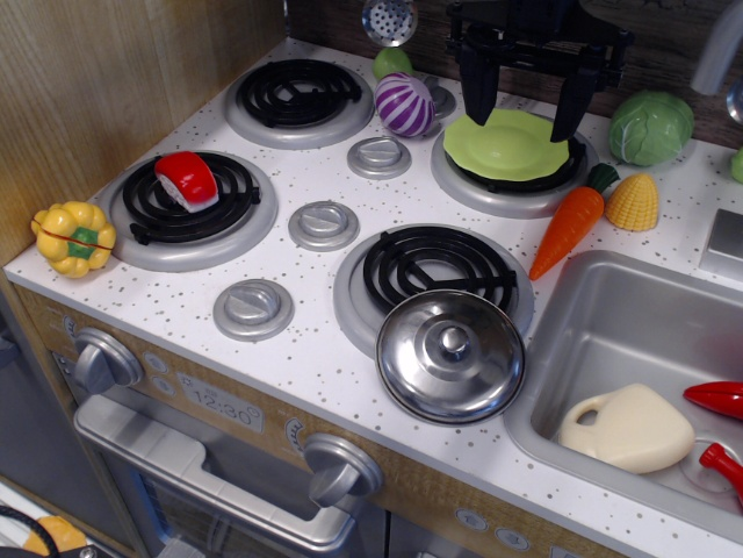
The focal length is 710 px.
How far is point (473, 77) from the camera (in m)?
0.408
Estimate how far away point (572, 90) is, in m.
0.386
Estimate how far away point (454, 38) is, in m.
0.408
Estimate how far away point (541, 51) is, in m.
0.395
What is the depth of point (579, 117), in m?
0.399
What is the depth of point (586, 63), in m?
0.379
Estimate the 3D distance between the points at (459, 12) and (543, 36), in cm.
5.1
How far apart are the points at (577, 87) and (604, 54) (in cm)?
2.3
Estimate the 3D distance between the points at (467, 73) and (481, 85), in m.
0.011
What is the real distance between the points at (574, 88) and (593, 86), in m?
0.010
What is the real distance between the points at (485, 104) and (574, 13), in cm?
7.3
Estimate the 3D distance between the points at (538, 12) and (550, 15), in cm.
0.7
